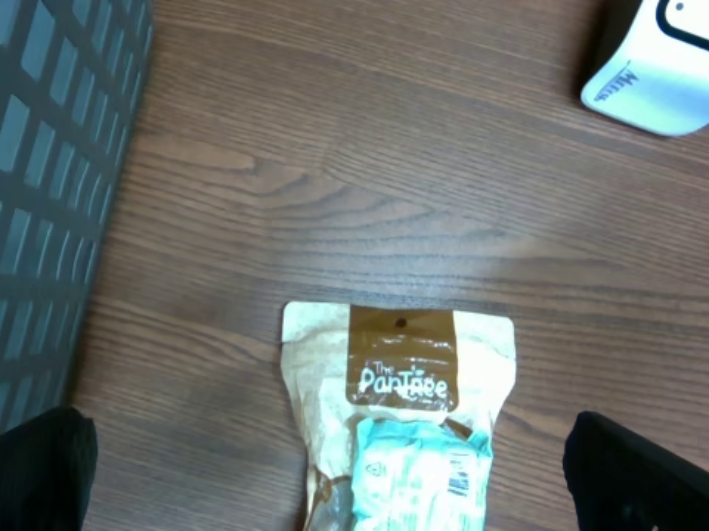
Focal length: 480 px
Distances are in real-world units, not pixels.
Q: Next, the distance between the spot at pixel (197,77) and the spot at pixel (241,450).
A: 265 mm
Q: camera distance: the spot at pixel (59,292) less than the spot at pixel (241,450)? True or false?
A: true
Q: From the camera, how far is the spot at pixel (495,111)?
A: 366 mm
